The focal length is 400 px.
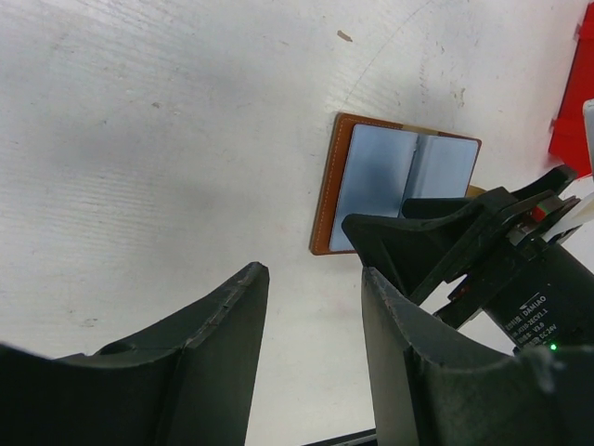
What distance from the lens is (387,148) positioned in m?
0.300

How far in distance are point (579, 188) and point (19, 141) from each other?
0.561 m

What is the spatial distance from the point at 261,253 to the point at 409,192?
131mm

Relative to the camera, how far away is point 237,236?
268 mm

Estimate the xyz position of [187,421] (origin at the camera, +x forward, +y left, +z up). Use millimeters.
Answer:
(70, 19, -34)

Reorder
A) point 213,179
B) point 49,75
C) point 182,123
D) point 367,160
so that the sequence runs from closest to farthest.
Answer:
point 49,75
point 182,123
point 213,179
point 367,160

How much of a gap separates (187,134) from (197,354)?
0.177 m

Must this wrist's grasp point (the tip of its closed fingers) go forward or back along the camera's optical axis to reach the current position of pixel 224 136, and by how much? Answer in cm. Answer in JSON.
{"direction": "forward", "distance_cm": 9.1}

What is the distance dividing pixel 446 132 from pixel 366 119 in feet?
0.297

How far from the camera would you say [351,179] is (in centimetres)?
29.2

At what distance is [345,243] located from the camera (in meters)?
0.307

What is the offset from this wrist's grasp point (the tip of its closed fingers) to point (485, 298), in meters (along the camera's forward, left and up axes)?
(0.055, -0.094, -0.021)

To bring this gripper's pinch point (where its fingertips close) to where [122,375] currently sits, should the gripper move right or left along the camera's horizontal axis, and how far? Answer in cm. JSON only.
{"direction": "left", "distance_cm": 2.7}

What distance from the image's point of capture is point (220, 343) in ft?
0.292

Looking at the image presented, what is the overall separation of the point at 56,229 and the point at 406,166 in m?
0.238

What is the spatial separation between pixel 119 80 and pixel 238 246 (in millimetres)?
120

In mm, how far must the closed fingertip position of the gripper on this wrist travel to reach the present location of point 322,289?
179

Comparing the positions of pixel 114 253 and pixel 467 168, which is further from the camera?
pixel 467 168

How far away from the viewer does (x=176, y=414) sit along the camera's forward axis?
0.212ft

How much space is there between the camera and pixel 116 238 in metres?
0.232

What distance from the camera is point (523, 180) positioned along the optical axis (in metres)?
0.412

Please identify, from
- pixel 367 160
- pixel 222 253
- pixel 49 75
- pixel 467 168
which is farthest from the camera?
pixel 467 168

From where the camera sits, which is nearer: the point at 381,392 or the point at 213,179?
the point at 381,392

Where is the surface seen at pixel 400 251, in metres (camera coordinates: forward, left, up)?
(0.238, -0.063, -0.017)

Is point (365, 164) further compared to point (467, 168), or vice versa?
point (467, 168)

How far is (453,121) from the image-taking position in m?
0.330

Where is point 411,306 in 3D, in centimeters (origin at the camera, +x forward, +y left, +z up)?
(10.0, -2.9, -2.1)
